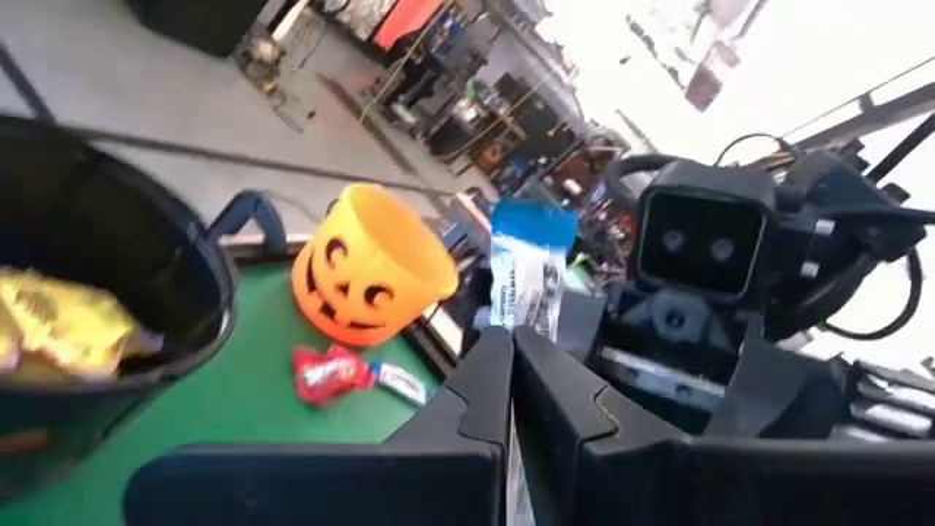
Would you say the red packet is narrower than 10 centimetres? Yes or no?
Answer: yes
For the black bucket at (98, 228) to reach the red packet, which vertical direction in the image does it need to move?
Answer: down
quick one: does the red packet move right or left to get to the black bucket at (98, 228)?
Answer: left
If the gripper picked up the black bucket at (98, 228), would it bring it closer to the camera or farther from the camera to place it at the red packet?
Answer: farther
